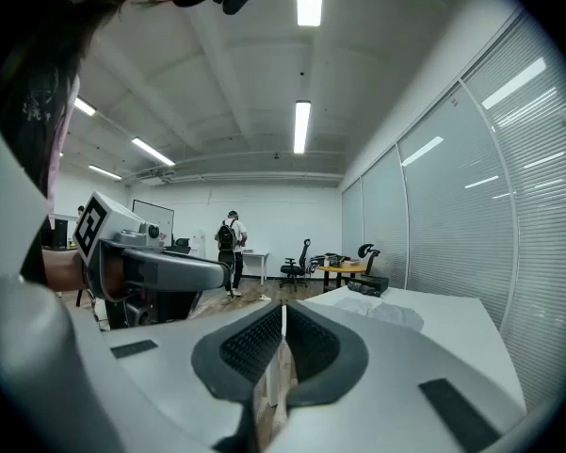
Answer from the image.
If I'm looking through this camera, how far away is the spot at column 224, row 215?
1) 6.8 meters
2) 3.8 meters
2
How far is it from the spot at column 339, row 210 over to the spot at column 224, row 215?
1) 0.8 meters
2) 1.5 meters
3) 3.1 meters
3
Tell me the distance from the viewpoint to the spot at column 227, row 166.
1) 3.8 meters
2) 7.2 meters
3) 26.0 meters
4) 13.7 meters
1
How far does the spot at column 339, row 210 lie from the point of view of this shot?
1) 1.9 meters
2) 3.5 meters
2
